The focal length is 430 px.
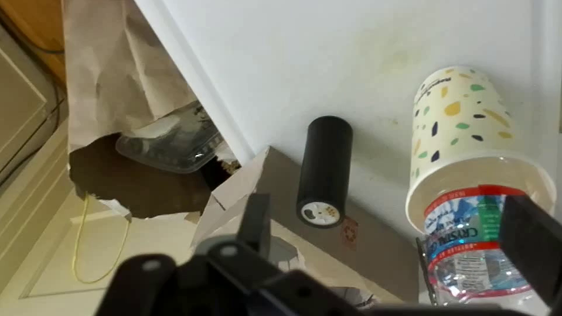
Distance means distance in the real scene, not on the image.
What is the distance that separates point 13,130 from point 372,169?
1542 mm

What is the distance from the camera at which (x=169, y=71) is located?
567 mm

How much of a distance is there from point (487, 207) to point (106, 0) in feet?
2.096

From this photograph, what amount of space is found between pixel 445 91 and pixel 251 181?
7.51 inches

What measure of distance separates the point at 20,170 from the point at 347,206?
1.481 m

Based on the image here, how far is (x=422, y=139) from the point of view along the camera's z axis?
10.99 inches

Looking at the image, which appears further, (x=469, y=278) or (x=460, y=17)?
(x=460, y=17)

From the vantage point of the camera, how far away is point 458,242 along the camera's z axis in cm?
22.3

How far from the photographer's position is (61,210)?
1.450 m

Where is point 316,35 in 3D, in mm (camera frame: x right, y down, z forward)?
(27, -91, 319)

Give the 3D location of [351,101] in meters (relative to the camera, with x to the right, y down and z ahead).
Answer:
(0.059, -0.047, 0.355)

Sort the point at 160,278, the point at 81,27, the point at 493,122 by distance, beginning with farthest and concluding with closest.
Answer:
1. the point at 81,27
2. the point at 493,122
3. the point at 160,278

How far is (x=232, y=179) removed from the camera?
0.441m

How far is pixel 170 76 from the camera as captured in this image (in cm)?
56.4

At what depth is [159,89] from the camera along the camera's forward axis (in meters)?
0.560

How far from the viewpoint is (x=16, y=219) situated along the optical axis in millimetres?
1348

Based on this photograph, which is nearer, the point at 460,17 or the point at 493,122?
the point at 493,122

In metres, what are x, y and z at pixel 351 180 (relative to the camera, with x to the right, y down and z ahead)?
(0.071, 0.022, 0.423)

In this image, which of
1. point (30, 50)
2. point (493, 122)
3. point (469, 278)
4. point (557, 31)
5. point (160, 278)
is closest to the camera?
point (160, 278)

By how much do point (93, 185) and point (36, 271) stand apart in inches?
32.51

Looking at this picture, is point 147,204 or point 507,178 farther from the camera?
point 147,204

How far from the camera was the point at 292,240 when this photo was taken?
1.241ft

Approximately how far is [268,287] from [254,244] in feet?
0.108
